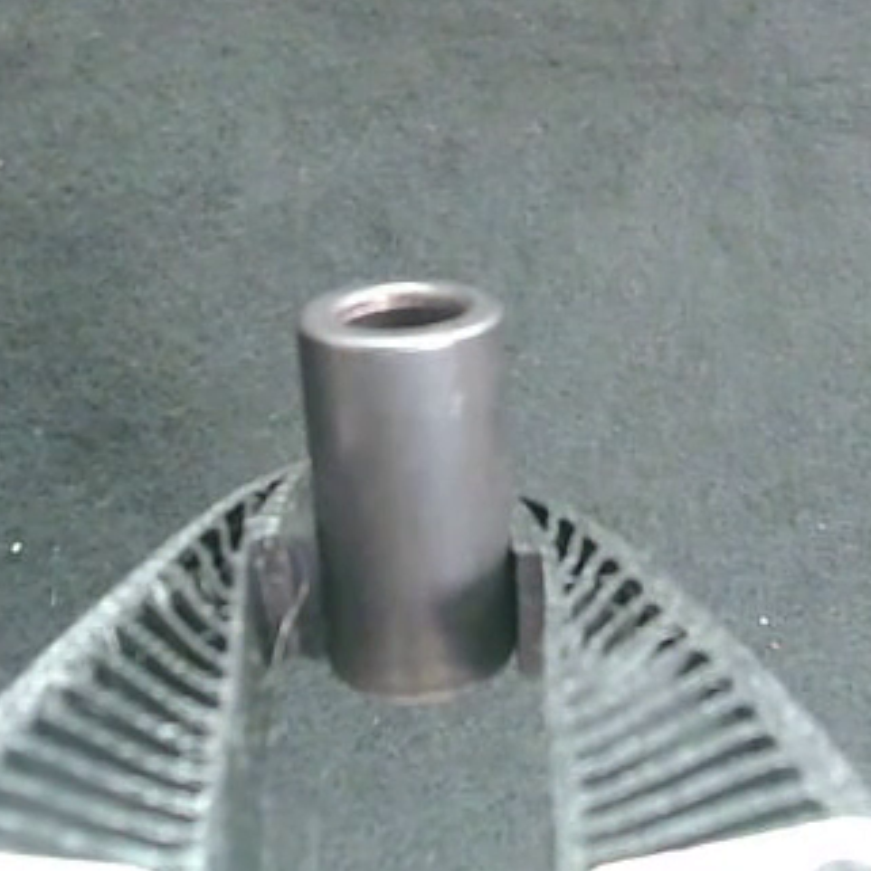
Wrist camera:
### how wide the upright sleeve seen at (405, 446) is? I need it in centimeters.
1.8 cm

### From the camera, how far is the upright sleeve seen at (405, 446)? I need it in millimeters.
109 mm

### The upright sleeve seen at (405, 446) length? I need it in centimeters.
3.9 cm

